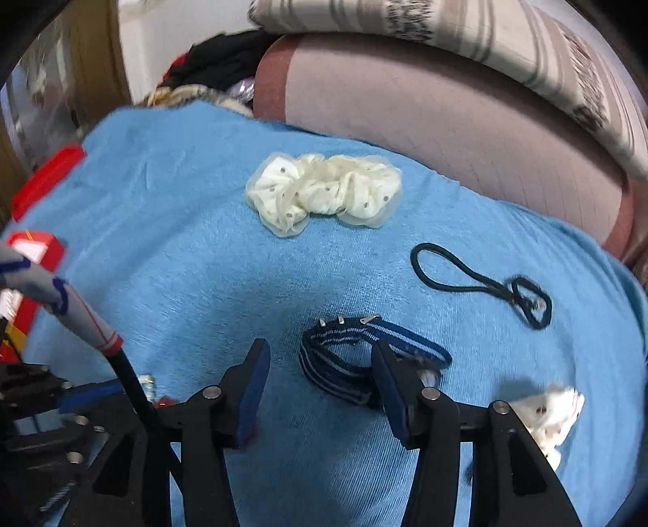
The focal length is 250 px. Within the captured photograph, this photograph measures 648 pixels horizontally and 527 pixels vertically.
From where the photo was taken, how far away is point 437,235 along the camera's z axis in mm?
206

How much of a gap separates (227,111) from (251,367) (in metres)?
0.453

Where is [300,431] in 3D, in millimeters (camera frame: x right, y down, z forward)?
(-11, 82, 116)

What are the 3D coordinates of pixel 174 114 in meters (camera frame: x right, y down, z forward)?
(-0.271, -0.307, 0.330)

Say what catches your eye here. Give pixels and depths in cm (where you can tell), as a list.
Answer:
- cream dotted scrunchie [324, 194]: 18.4 cm
- white spotted scrunchie [546, 413]
- sofa cushion [445, 105]: 24.6 cm
- black hair tie [482, 284]
- blue striped watch [344, 364]: 12.2 cm

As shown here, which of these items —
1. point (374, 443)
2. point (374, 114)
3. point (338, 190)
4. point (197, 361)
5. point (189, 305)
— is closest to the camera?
point (374, 443)

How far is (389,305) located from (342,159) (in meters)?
0.132

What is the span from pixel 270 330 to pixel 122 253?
0.543ft

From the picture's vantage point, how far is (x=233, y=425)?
64 millimetres

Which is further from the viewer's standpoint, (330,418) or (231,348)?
(231,348)

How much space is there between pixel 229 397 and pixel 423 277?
0.151 meters

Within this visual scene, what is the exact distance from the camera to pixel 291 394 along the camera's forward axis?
0.129 metres

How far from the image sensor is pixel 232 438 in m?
0.061

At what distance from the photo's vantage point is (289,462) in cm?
10.6

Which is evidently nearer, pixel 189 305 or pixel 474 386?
pixel 474 386

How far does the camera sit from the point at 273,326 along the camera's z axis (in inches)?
5.98

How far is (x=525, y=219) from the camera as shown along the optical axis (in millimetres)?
248

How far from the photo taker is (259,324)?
15.2 cm
